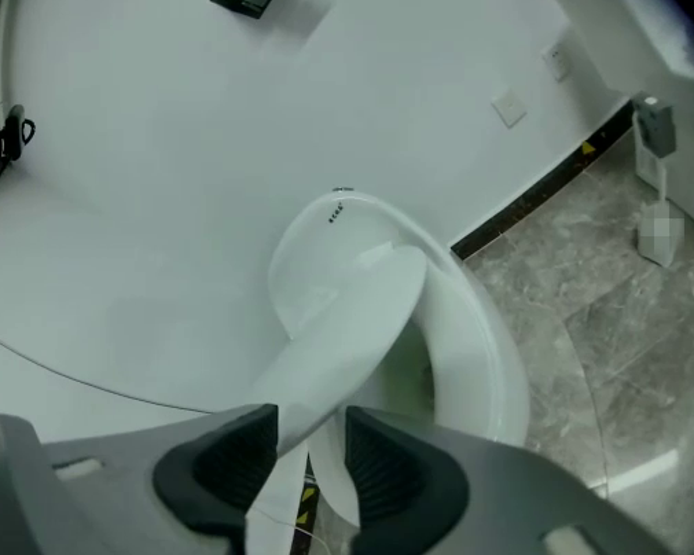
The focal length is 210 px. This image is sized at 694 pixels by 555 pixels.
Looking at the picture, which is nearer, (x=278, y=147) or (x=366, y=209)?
(x=366, y=209)

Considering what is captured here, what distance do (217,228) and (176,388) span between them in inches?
26.80

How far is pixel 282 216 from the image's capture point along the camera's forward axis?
73.9 centimetres

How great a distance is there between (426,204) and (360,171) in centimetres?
24.8

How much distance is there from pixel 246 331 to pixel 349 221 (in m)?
0.789

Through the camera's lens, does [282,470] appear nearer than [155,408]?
No

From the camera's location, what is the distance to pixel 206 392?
2.086ft

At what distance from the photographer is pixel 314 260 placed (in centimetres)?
50.3

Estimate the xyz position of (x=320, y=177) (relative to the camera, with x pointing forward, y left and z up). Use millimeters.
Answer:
(649, 77, 326)

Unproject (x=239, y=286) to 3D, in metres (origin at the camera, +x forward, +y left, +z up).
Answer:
(0.905, 0.510, -0.035)

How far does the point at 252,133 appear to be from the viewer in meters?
0.545

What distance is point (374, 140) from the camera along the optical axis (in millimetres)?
575

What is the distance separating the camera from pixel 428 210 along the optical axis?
2.351 ft

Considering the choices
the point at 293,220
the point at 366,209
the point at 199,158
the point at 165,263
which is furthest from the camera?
the point at 165,263

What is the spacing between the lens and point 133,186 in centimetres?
56.2

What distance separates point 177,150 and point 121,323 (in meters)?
0.733

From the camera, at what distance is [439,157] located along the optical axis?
0.594m

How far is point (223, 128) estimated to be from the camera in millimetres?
521

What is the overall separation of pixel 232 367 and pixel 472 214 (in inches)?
44.95

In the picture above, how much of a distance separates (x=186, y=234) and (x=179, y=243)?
0.177 feet

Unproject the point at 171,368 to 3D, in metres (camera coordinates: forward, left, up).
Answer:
(0.594, 0.696, -0.355)

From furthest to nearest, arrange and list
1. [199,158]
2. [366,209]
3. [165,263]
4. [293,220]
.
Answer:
[165,263], [199,158], [293,220], [366,209]

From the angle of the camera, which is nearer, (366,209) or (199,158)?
(366,209)
